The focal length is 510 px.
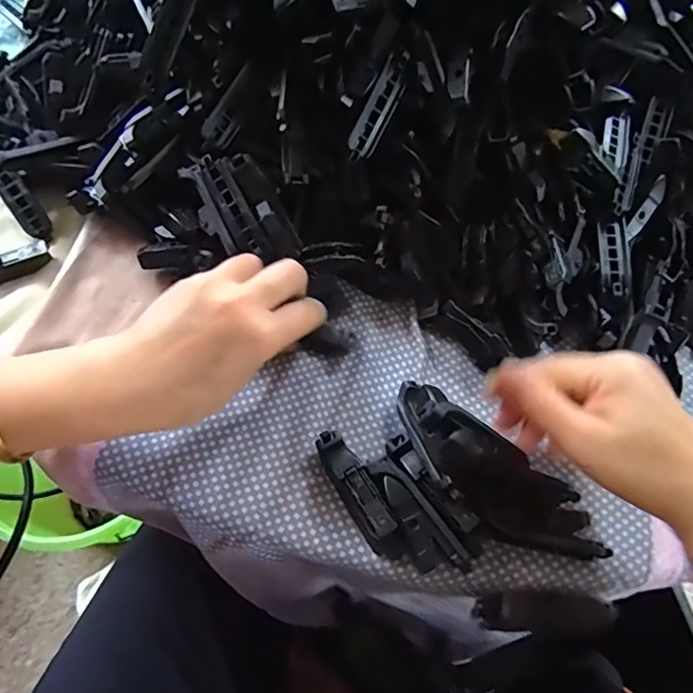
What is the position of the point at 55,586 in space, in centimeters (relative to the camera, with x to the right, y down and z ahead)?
(-55.5, 45.7, 97.0)

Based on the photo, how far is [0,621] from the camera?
93.8 cm

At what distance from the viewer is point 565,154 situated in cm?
33.5

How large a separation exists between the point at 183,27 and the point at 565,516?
362 millimetres

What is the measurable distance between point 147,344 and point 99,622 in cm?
38.3

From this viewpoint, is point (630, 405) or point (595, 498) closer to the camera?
point (630, 405)

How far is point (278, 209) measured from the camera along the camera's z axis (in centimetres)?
31.7

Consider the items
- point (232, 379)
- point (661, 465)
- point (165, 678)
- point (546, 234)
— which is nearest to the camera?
point (661, 465)

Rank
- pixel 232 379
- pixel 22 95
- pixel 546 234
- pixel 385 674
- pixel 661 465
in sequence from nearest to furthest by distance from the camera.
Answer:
pixel 661 465
pixel 232 379
pixel 546 234
pixel 22 95
pixel 385 674

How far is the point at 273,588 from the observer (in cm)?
38.3

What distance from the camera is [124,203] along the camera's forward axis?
0.342 meters

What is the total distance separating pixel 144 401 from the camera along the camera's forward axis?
246 mm

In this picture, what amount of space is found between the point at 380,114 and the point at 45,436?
265 mm

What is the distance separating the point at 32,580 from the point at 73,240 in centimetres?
89.7

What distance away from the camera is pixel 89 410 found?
241 millimetres

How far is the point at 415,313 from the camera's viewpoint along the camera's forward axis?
344 millimetres

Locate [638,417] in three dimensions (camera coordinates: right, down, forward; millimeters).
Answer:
(130, 32, 227)

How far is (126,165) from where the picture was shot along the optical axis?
33.4cm

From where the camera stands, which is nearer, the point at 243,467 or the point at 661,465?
the point at 661,465

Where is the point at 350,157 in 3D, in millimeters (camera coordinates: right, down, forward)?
(3, -121, 325)

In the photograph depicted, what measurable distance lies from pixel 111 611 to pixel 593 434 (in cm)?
47.9

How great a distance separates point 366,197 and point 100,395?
201 mm

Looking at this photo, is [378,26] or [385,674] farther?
[385,674]
